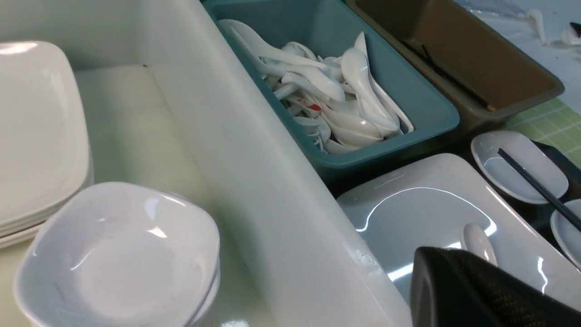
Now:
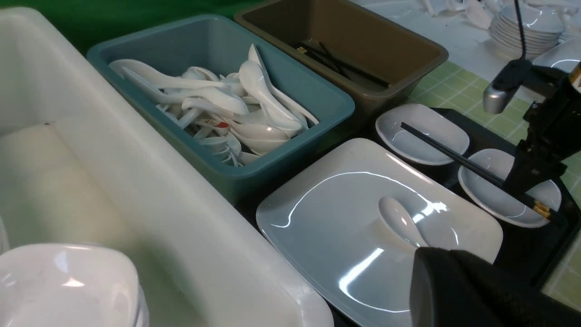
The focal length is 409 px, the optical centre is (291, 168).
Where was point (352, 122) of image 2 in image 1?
[448, 136]
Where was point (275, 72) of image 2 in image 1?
[377, 65]
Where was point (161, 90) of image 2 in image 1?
[261, 58]
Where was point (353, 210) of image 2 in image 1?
[432, 228]
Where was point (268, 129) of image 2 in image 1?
[363, 122]
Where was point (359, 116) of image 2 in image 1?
[459, 131]
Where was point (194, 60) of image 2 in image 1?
[294, 35]
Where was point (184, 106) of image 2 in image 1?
[284, 80]
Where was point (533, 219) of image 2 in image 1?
out of view
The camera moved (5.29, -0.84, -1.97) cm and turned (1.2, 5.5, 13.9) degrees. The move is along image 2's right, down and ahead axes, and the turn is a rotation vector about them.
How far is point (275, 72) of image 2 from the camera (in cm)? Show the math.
Match in image 1: (377, 65)
Lens distortion: small
With the camera's turn undone = (377, 65) rotated by (-1.2, -5.5, -13.9) degrees = (311, 63)
Shift in x = 311 - 275 = 36 px
Pixels from centre = 311 - 291 = 20 px
Depth = (focal length · move right - pixels from centre · move ahead) / shift = (409 · 5.29 - 20 · (-1.97)) / 36 = (2163.61 - (-39.4)) / 36 = 2203.01 / 36 = 61.2 cm
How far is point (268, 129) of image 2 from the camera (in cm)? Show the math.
Match in image 1: (363, 122)
Lens distortion: small
With the camera's turn undone = (363, 122) rotated by (-1.2, -5.5, -13.9) degrees = (311, 120)
Shift in x = 311 - 268 = 43 px
Pixels from centre = 311 - 291 = 20 px
Depth = (focal length · move right - pixels from centre · move ahead) / shift = (409 · 5.29 - 20 · (-1.97)) / 43 = (2163.61 - (-39.4)) / 43 = 2203.01 / 43 = 51.2 cm
